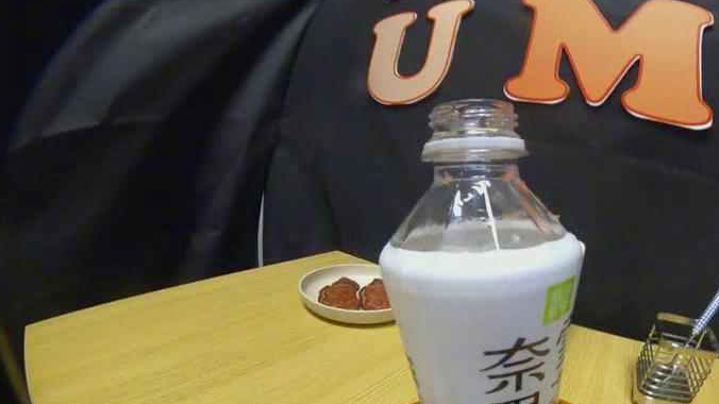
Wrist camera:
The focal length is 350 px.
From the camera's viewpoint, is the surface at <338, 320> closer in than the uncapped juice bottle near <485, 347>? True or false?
False

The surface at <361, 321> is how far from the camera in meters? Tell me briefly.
It's roughly 0.440 m from the lens.

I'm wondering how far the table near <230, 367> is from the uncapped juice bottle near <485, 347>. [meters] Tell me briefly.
Close to 0.376 m.

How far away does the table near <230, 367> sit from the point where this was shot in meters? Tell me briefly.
It's about 0.350 m away.

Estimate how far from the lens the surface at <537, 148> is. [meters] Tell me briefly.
About 0.543 m from the camera.

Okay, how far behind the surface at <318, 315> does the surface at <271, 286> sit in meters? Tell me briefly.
Around 0.104 m, I think.

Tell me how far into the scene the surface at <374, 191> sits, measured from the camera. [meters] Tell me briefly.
Roughly 0.851 m from the viewpoint.

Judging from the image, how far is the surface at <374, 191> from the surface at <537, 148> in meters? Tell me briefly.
Around 0.413 m.

